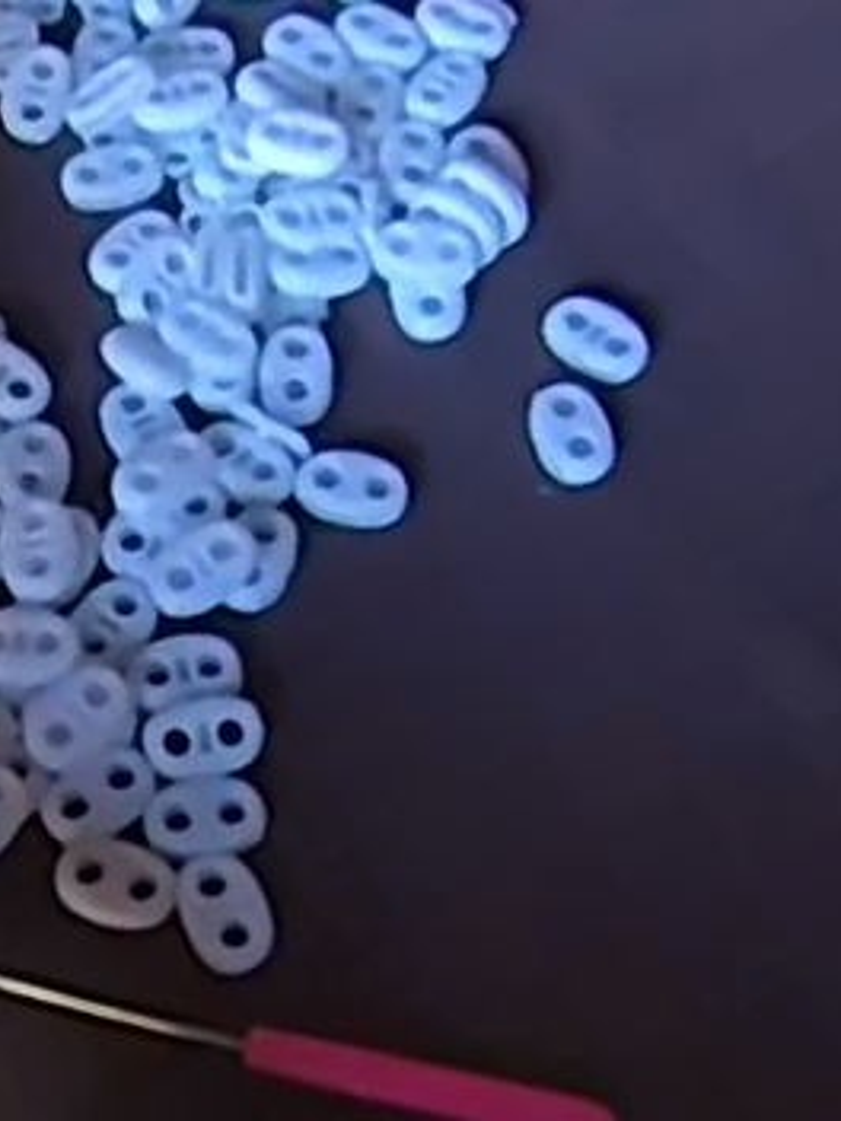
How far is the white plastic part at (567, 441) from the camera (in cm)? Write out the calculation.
Endpoints: (571, 382), (571, 488)
True span: about 2.2 cm
Apparent span = 488 - 382 = 106 px
Focal length: about 1960 px
Depth = focal length * true span / apparent span = 1960 * 2.2 / 106 = 40.7 cm
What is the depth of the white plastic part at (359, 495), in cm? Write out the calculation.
Endpoints: (293, 490), (409, 490)
True span: about 2.3 cm
Apparent span = 409 - 293 = 116 px
Depth = focal length * true span / apparent span = 1960 * 2.3 / 116 = 38.9 cm
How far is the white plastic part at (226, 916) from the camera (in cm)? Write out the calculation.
Endpoints: (226, 854), (226, 976)
True span: about 2.2 cm
Apparent span = 976 - 854 = 122 px
Depth = focal length * true span / apparent span = 1960 * 2.2 / 122 = 35.3 cm
